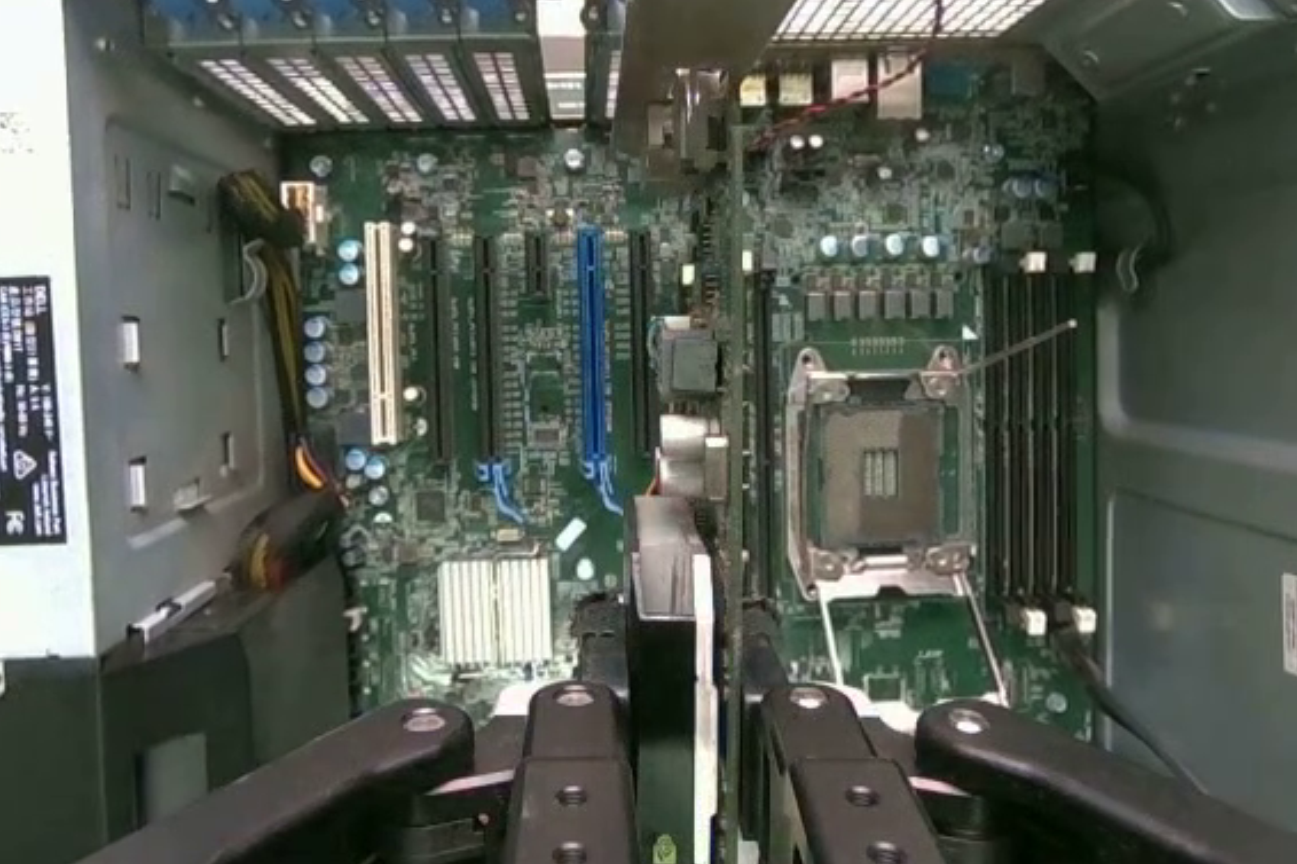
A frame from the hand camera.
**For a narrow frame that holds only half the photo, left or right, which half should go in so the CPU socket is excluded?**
Left.

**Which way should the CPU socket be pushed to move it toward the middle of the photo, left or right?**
Left.

